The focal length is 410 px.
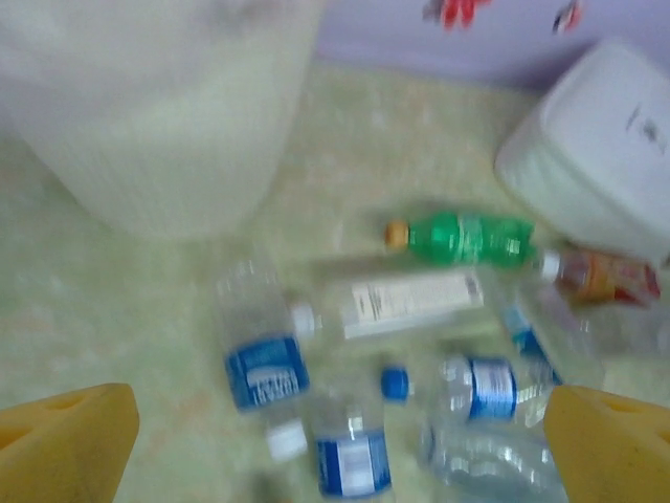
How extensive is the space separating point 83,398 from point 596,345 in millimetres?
521

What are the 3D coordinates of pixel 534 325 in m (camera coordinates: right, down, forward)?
(0.195, 0.073, 0.400)

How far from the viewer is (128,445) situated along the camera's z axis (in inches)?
3.62

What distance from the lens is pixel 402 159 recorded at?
0.509 metres

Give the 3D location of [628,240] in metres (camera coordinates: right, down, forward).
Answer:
(0.334, -0.012, 0.463)

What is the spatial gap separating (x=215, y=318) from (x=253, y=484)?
0.477 ft

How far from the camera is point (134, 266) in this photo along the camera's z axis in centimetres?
38.6

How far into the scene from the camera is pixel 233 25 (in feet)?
0.624

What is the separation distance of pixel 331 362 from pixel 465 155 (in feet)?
1.057

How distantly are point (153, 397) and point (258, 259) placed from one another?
15.5cm

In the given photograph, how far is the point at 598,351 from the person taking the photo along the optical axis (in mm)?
461

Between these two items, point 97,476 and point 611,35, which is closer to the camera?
point 97,476

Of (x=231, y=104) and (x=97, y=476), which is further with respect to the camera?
(x=231, y=104)

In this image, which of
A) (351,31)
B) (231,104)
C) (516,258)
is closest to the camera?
(231,104)

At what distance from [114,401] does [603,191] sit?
1.653ft

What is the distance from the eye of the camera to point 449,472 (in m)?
0.352

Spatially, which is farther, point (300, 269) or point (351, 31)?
point (351, 31)

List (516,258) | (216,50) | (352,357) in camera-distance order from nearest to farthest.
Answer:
(216,50)
(352,357)
(516,258)

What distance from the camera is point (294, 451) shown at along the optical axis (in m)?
0.314

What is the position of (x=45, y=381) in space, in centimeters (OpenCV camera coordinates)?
(-23.7, 10.7, 33.3)

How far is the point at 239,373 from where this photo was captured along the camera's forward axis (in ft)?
1.045

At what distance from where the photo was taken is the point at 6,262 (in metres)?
0.363

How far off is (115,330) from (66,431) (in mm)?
328
